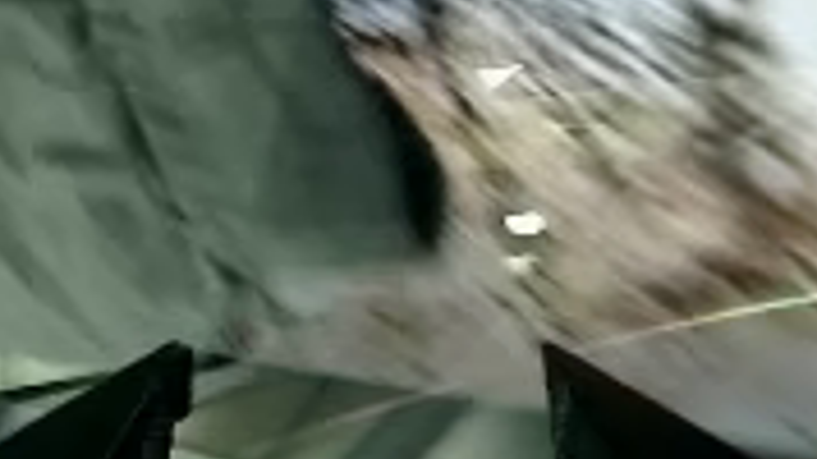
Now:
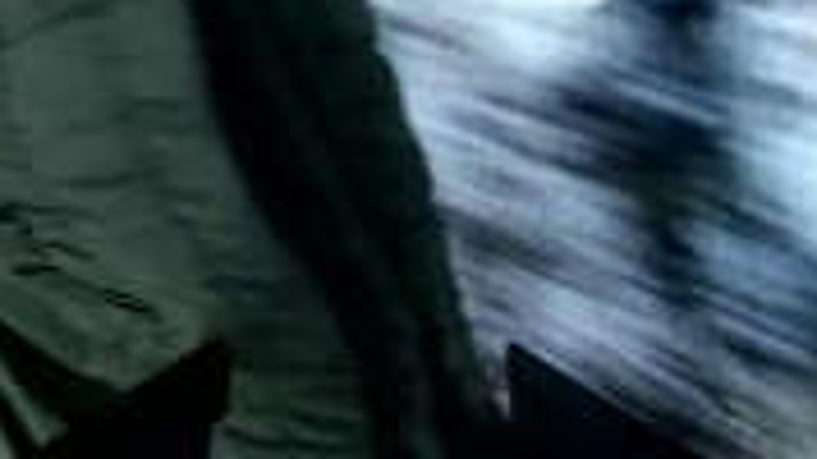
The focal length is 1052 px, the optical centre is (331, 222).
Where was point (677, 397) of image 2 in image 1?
on the gripper
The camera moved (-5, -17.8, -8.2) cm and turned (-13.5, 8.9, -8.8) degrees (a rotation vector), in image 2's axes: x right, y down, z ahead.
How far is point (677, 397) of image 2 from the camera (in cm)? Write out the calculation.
Same point in image 1: it moves with the camera, so can't triangulate
Depth ≈ 14.3 cm
